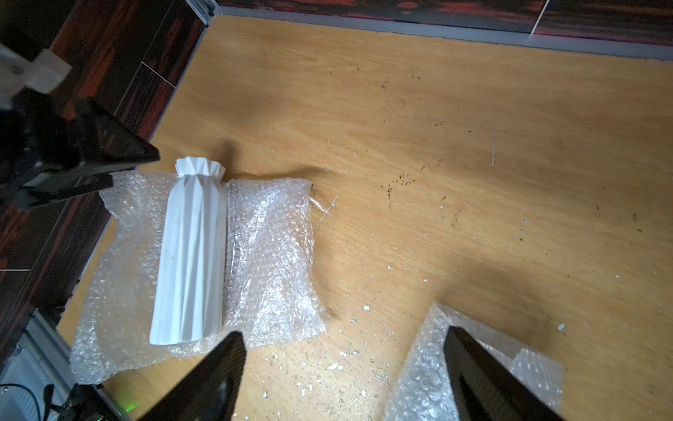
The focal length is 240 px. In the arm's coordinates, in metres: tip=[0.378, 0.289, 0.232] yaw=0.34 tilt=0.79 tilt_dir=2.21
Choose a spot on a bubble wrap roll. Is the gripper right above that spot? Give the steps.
Bubble wrap roll: at (421, 396)
Going straight down, the gripper lands at: (389, 302)
Gap right in the image ≈ 0.031 m
Gap up in the image ≈ -0.062 m
Image right, in the arm's axes = (cos(yaw), sin(yaw)) = (cos(0.34), sin(0.34)) = (0.943, 0.333)
Image up, in the arm's axes = (-sin(yaw), cos(yaw)) = (-0.333, 0.943)
Move = gap right * image right + gap up * image up = 0.031 * (0.943, 0.333) + (-0.062) * (-0.333, 0.943) = (0.050, -0.048) m
Goal = tip + move = (0.378, 0.289) + (0.050, -0.048) = (0.428, 0.241) m
Distance to move = sqrt(0.050^2 + (-0.048)^2) = 0.069 m
Lined up (within 0.02 m)? 0.069 >= 0.02, so no
